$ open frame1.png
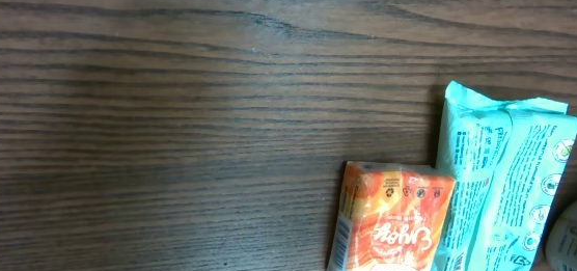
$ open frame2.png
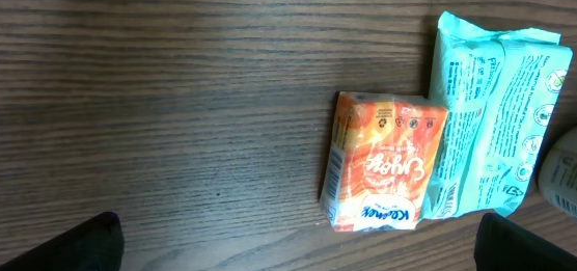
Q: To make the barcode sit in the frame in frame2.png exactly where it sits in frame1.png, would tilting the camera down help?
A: no
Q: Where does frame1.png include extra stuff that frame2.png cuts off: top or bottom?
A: top
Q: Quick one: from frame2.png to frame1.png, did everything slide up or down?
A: down
